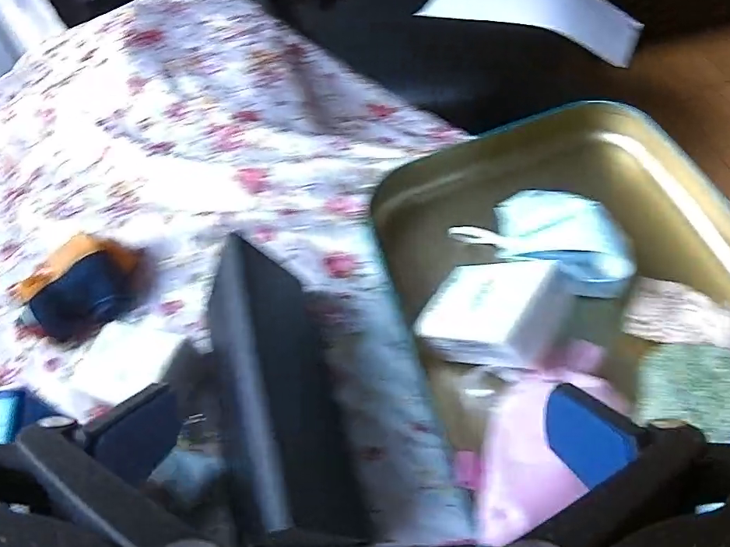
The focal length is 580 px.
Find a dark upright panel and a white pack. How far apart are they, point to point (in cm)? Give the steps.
Dark upright panel: pixel (274, 397), depth: about 22.7 cm
White pack: pixel (500, 311), depth: about 25.3 cm
Gap in the image plane: about 10.1 cm
Depth gap = 25.3 - 22.7 = 2.6 cm
Total distance = sqrt(gap in the image plane^2 + depth gap^2) = sqrt(10.1^2 + 2.6^2) = 10.4 cm
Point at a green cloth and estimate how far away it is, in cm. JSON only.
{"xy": [702, 381], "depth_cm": 19.2}
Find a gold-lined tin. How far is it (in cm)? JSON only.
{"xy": [702, 194], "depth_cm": 29.4}
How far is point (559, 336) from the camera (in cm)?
27.4
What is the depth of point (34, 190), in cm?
48.8
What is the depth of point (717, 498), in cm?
7.8
